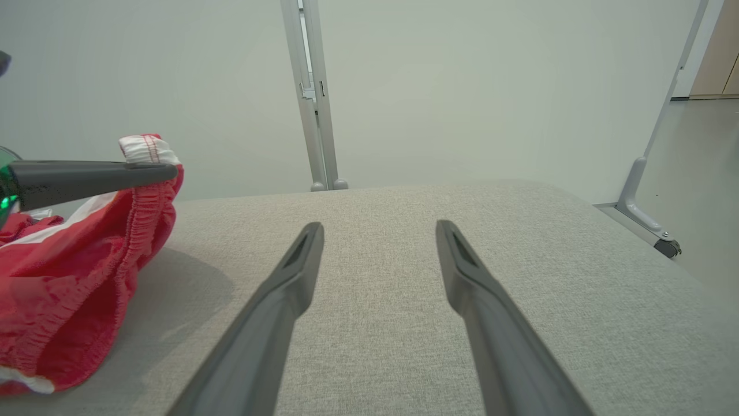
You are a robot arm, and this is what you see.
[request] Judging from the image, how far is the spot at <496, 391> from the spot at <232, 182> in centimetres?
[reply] About 79.9 cm.
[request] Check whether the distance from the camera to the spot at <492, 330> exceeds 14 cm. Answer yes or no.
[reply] No.
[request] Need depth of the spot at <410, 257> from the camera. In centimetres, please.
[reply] About 28.9 cm.
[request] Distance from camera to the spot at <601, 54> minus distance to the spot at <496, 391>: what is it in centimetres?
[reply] About 61.3 cm.
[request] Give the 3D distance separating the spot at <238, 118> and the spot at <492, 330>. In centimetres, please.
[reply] About 74.2 cm.
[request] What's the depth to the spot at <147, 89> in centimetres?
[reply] About 63.4 cm.
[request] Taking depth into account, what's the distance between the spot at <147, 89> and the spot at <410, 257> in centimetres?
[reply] About 72.2 cm.
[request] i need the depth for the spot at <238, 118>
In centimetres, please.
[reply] About 68.0 cm.
